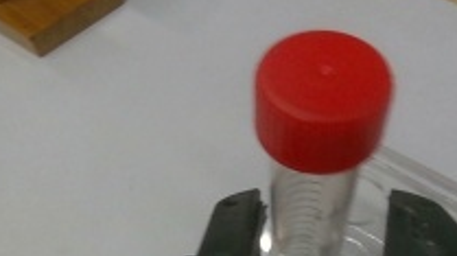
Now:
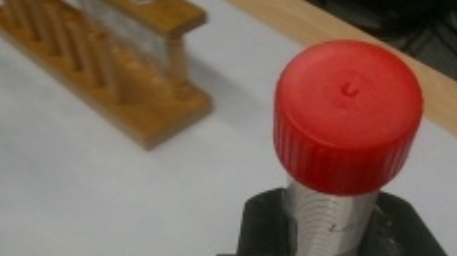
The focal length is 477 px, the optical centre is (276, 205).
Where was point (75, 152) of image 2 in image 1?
out of view
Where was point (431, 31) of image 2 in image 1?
out of view
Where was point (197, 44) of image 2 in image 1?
out of view
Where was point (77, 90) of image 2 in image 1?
out of view
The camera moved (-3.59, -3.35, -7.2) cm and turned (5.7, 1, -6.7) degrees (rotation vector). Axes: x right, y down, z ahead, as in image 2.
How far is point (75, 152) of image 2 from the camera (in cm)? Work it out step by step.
Same point in image 1: out of view, so can't triangulate
Depth by eye ≈ 34.5 cm
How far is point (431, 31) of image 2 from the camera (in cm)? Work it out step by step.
Same point in image 1: out of view, so can't triangulate
Depth by eye ≈ 169.1 cm
